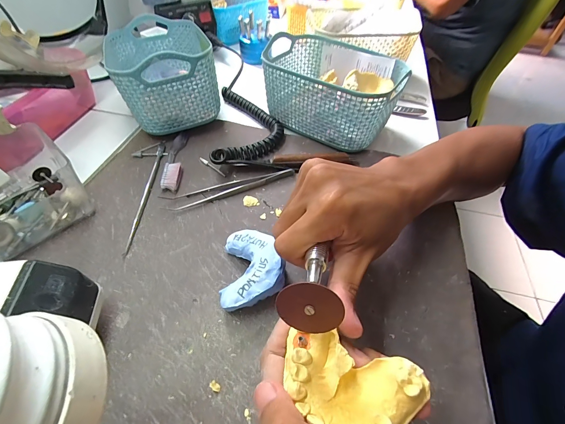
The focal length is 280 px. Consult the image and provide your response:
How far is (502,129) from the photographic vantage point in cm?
31.4

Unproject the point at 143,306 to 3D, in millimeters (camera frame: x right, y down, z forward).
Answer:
(-111, 76, 228)

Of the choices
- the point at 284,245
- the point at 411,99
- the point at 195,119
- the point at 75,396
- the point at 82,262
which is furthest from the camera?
the point at 411,99

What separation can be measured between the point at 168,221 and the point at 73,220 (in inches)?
3.49

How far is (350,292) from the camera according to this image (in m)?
0.170

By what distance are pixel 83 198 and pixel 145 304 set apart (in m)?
0.132

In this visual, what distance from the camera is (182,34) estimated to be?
40.9 cm

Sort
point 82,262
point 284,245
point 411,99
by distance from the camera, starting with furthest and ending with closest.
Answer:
point 411,99
point 82,262
point 284,245

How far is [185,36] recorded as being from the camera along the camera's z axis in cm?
41.1

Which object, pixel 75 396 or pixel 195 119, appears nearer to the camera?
pixel 75 396

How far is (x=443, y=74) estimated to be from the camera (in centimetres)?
101.3

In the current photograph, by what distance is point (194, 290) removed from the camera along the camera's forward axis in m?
0.238

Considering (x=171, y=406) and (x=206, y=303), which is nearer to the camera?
(x=171, y=406)

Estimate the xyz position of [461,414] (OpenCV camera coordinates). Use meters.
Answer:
(0.119, 0.135, 0.190)

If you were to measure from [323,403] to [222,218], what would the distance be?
19.0 centimetres

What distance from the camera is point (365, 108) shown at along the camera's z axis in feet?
0.990

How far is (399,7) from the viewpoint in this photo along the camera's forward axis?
605 mm

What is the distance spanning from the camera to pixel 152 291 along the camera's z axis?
23.6cm

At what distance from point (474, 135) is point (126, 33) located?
0.450 m

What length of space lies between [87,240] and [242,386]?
0.193 meters

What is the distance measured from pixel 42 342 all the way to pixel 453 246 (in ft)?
1.015

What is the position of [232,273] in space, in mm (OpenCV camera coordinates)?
(-44, 54, 248)
